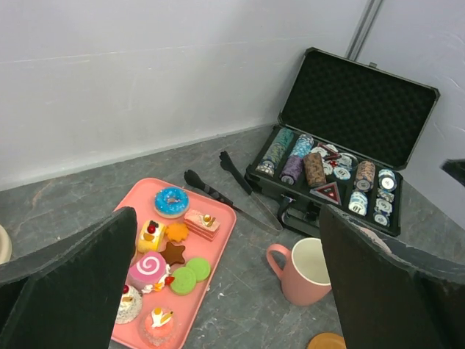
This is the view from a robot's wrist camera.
whats the distance to the pink tray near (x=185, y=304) from the gripper fingers 411 millimetres
Distance of the pink swirl pastry near (x=146, y=272) from the gripper fingertips? 399 millimetres
